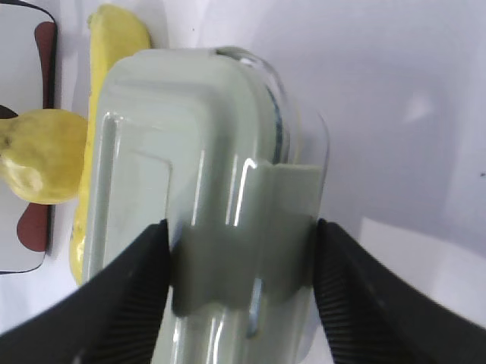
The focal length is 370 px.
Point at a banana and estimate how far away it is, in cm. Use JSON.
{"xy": [118, 34], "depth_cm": 22.0}
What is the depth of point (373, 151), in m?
0.14
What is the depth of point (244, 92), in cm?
10.5
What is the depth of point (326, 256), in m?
0.10
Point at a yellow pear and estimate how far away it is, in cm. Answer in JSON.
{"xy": [42, 142], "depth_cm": 25.0}
